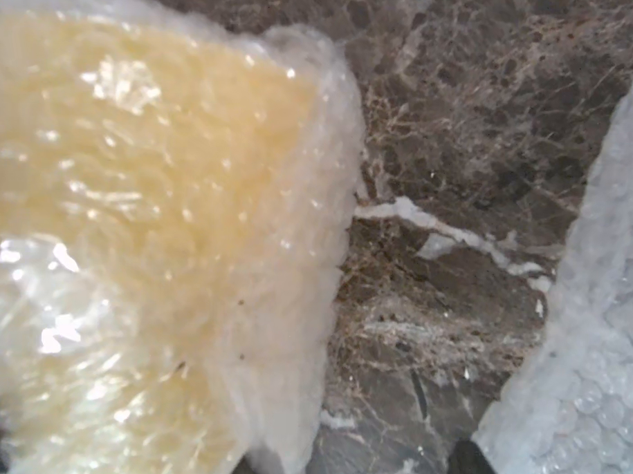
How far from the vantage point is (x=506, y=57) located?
0.159 m

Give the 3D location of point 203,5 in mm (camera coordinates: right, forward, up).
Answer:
(-42, 174, 81)

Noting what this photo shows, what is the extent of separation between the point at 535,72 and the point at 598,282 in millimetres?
73

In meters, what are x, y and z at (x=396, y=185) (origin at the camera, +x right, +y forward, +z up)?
(0.030, 0.165, 0.018)

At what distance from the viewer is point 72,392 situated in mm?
96

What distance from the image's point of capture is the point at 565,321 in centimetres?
15.8

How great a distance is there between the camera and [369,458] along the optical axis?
0.168 metres

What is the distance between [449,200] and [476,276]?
1.06 inches

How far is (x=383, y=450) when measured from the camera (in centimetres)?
16.7

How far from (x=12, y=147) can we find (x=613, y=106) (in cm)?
17.7

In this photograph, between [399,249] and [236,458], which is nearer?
[236,458]

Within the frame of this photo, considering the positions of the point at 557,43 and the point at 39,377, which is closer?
the point at 39,377

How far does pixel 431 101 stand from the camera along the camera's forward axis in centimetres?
16.3

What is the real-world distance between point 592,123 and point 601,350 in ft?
0.245

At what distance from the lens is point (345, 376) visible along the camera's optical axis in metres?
0.169

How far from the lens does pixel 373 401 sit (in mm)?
167
